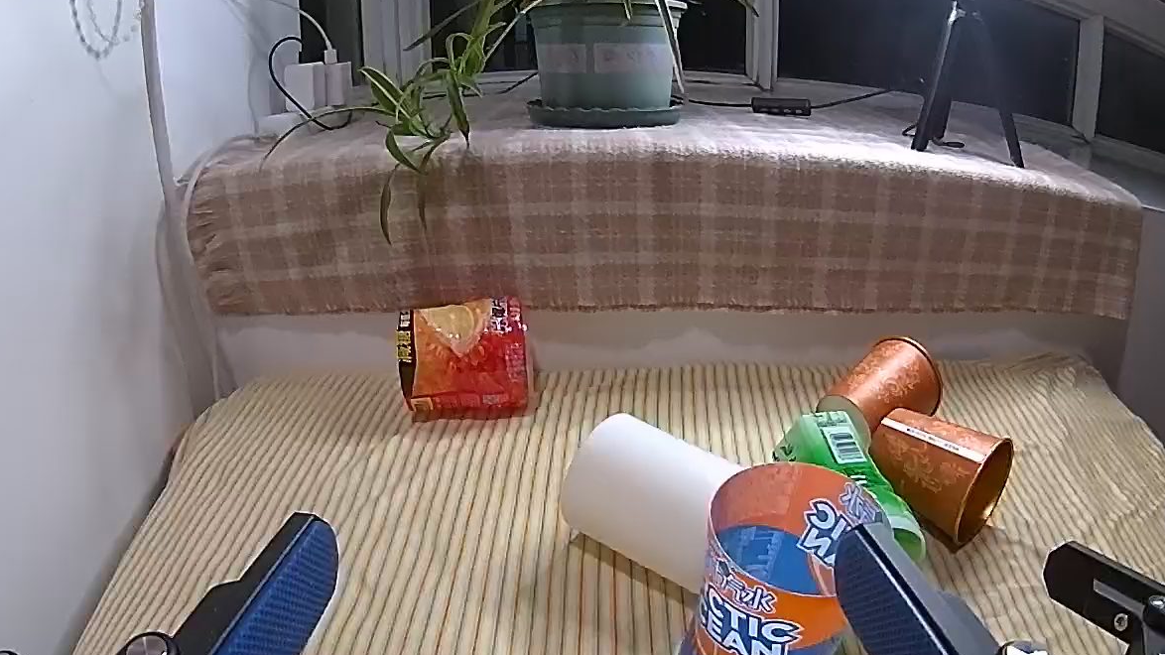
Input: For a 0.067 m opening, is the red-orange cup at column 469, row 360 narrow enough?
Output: No
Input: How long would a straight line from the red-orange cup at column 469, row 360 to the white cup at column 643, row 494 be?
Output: About 18.1 cm
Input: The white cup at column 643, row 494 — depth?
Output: About 29.6 cm
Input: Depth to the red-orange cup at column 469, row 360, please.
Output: About 42.6 cm
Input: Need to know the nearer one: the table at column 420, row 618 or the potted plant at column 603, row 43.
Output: The table
